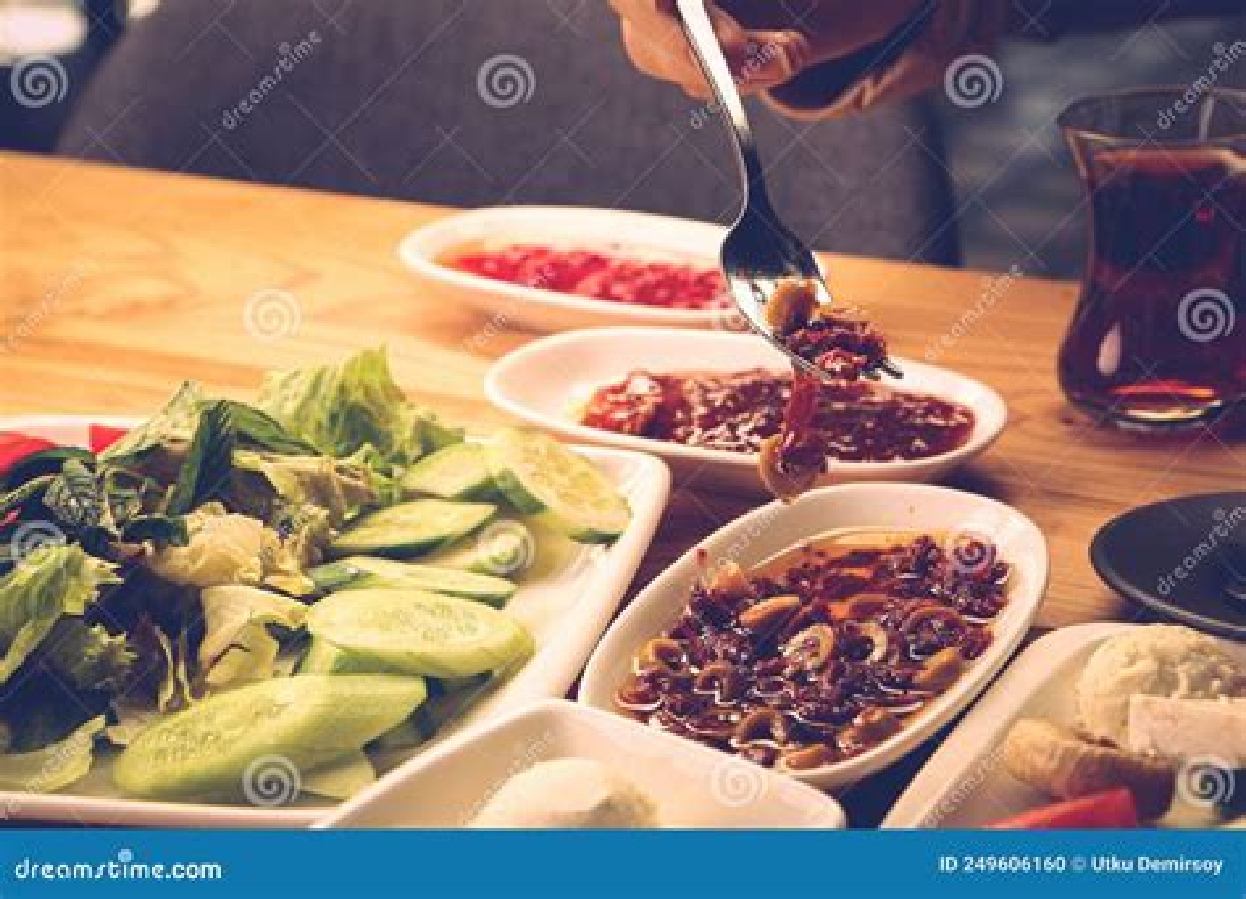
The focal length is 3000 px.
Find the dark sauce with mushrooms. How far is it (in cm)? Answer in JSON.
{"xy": [821, 647], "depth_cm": 79.8}
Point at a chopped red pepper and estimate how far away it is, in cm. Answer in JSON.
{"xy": [603, 277], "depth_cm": 112.8}
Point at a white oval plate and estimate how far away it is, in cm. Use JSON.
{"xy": [663, 350], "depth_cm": 104.8}
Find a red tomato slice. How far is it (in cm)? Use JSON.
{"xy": [1079, 813], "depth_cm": 72.2}
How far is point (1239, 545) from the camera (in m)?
0.855
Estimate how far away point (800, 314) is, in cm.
83.7
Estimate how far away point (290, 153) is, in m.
1.474
